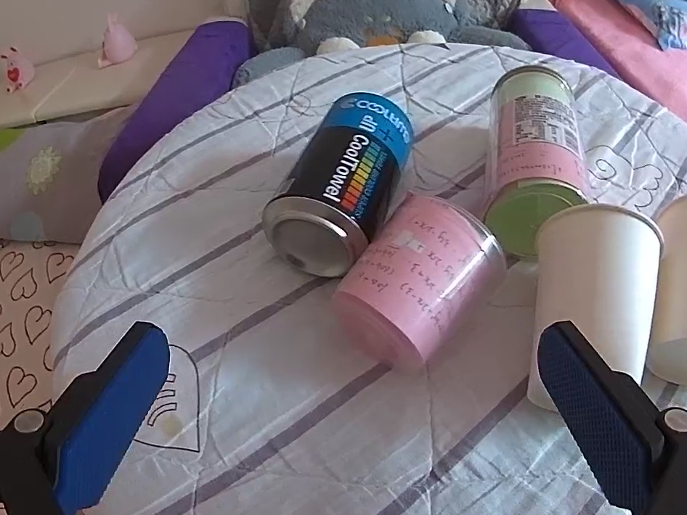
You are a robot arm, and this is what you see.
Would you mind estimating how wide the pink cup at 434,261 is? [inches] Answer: about 2.2 inches
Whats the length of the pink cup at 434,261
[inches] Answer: about 3.3 inches
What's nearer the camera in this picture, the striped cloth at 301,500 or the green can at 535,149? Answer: the striped cloth
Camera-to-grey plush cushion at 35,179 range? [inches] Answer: about 34.7 inches
